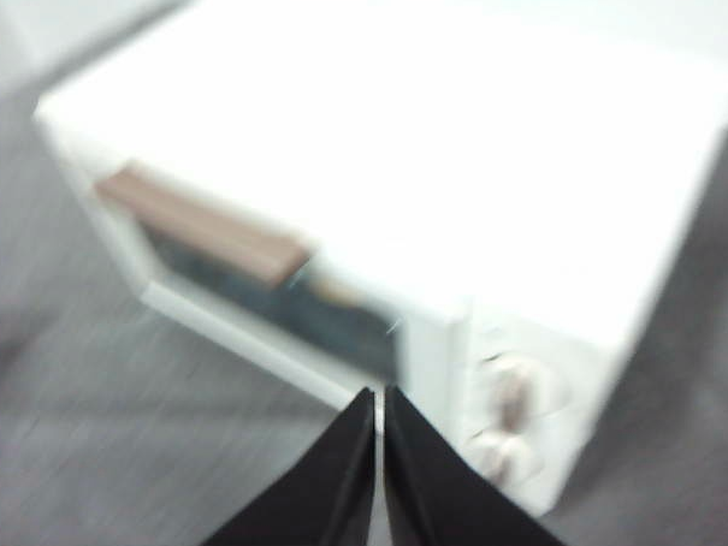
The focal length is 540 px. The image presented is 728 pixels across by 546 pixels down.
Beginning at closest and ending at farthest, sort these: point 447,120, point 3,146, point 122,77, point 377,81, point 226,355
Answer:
point 447,120 → point 377,81 → point 122,77 → point 226,355 → point 3,146

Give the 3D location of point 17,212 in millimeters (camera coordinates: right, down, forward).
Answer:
(-386, -68, 616)

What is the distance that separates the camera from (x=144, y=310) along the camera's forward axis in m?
0.502

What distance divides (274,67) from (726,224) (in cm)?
43.7

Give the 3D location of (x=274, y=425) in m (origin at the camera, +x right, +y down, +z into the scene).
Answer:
(-0.067, 0.116, 0.413)

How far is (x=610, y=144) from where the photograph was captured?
270mm

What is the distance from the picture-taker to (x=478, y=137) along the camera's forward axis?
0.930 ft

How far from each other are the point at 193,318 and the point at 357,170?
0.247m

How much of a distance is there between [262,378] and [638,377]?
0.292 meters

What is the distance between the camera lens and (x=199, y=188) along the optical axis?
286 mm

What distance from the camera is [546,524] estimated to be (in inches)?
13.67

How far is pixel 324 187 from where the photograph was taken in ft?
0.875

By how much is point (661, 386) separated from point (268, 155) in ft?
1.083

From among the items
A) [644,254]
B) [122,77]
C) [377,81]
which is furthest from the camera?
[122,77]

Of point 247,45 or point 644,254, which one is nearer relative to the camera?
point 644,254

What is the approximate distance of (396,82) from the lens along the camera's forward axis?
327mm

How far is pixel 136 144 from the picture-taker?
0.313 metres

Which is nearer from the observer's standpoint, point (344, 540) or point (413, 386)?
point (344, 540)

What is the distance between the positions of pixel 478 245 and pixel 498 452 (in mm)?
126

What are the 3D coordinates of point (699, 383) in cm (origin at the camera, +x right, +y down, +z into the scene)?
(25.1, 8.2, 40.2)

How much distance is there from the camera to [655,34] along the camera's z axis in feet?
1.841

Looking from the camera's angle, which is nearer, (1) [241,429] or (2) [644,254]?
(2) [644,254]

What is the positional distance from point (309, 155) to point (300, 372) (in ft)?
0.624
